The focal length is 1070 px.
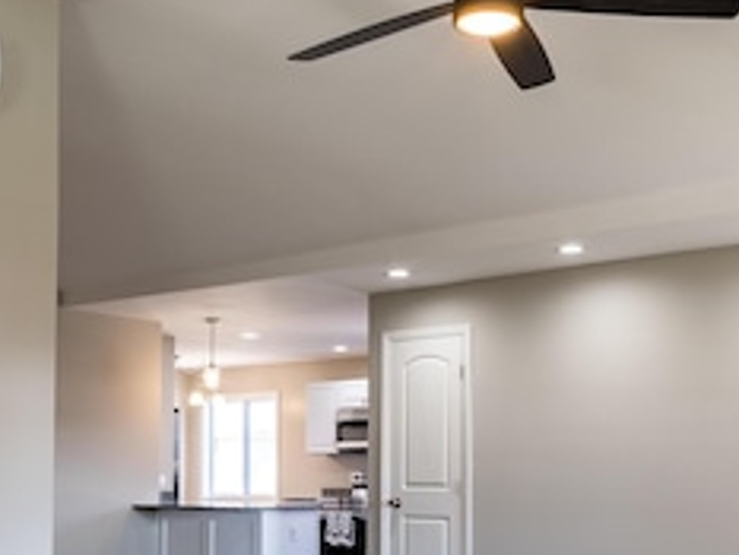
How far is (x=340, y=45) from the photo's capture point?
343 cm

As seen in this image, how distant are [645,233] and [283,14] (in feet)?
7.59

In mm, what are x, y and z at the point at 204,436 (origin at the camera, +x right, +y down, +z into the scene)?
(-2065, 2022, 13516)

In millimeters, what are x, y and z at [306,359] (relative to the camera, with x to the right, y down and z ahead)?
(-721, 982, 12492)

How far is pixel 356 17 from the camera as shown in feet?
15.3

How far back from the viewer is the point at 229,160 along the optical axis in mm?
6149

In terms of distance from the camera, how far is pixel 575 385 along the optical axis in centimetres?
664

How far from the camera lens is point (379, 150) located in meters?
5.75

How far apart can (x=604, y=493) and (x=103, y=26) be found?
12.5 ft

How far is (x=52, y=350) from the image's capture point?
4522mm

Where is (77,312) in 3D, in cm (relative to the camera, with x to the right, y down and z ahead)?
(-230, 31, 870)

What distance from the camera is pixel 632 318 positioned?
6470 mm

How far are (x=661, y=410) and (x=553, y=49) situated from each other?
8.28 feet

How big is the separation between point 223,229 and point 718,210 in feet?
10.1

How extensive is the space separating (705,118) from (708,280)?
1.52 m

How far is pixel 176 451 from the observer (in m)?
12.5

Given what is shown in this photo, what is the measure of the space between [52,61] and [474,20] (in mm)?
2229

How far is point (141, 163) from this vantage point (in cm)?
639
